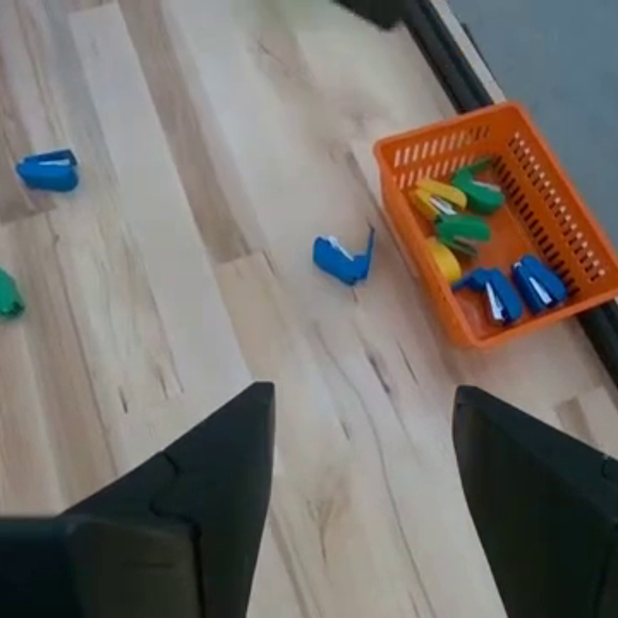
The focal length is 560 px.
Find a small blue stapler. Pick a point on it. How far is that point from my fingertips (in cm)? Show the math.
Where the fingertips would meet: at (367, 406), depth ≈ 10.9 cm
Small blue stapler: at (47, 170), depth ≈ 39.4 cm
Forward = object depth - fingertip depth = 39.4 - 10.9 = 28.5 cm
Right of the fingertips ≈ -20.0 cm
Down from the fingertips ≈ -11.9 cm
Total distance = √(forward² + right² + down²) = √(28.5² + (-20.0)² + (-11.9)²) = 36.8 cm
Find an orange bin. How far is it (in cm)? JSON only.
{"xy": [543, 224], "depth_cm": 38.9}
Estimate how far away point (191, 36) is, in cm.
46.7
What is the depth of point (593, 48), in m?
1.633
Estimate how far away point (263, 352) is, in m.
0.372
